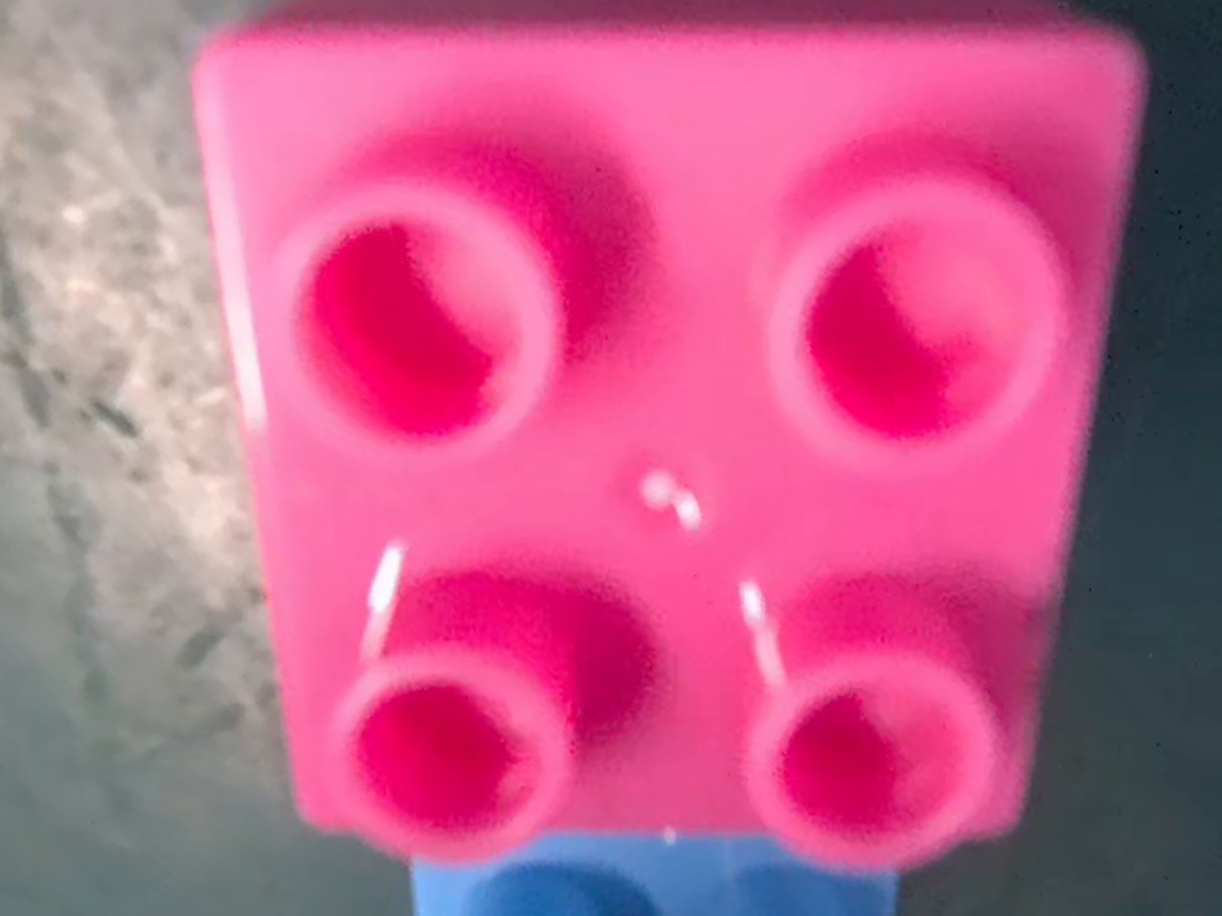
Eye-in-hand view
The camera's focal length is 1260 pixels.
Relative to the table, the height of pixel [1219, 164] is 0.000m.
